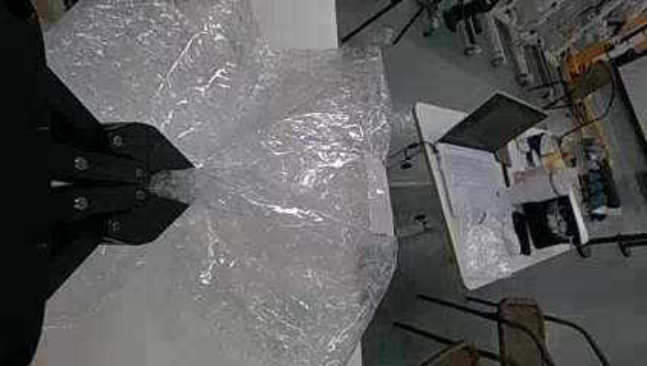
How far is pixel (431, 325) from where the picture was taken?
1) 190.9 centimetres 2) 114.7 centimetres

1

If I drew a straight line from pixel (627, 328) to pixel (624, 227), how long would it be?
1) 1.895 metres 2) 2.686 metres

1

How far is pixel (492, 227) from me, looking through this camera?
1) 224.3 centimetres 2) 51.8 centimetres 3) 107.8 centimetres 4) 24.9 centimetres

3

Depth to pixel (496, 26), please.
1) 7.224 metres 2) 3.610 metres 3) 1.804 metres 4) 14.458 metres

2

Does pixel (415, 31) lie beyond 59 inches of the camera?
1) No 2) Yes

2

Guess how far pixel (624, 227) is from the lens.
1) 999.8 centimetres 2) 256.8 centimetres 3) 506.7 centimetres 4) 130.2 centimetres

3

